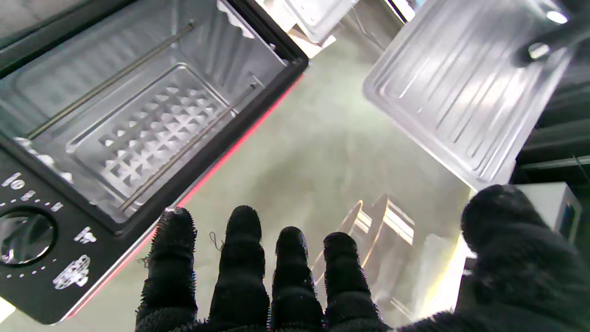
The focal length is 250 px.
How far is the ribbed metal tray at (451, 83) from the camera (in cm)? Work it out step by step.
Real size ~ 16.7 cm
Opposite edges: (413, 19), (539, 115)
Size in the image = sqrt((539 - 413)**2 + (115 - 19)**2) = 158 px
Distance from the camera = focal length * real size / size in the image = 250 * 16.7 / 158 = 26.4 cm
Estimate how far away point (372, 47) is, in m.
1.074
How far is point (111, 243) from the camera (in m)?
0.187
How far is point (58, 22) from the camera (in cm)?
19.9
